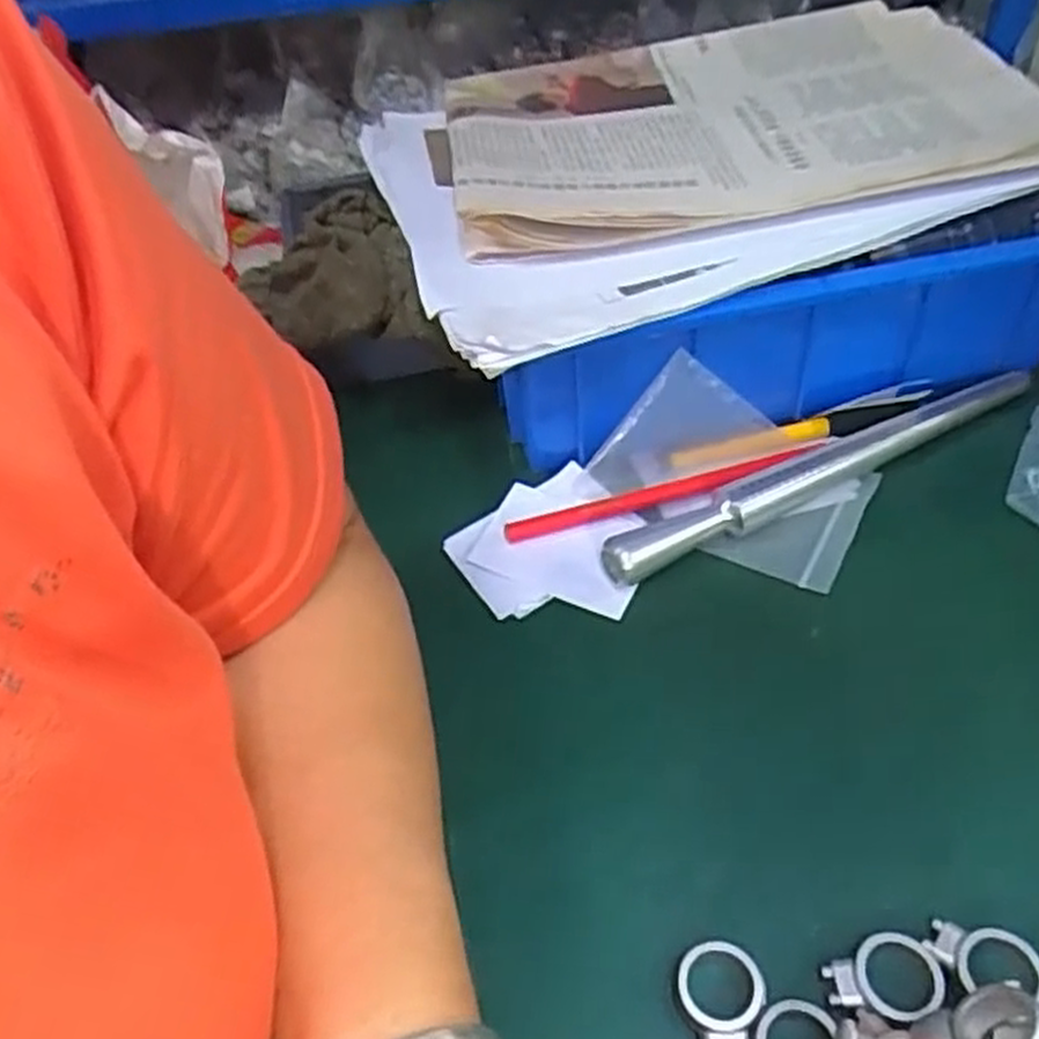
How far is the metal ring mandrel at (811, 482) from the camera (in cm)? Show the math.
Opposite edges: (603, 570), (1029, 381)
Actual size ≈ 21.8 cm
Size in pixels = sqrt((1029 - 603)^2 + (570 - 381)^2) = 466 px
Focal length ≈ 910 px
Distance from the camera = focal length * actual size / size in pixels = 910 * 21.8 / 466 = 42.6 cm
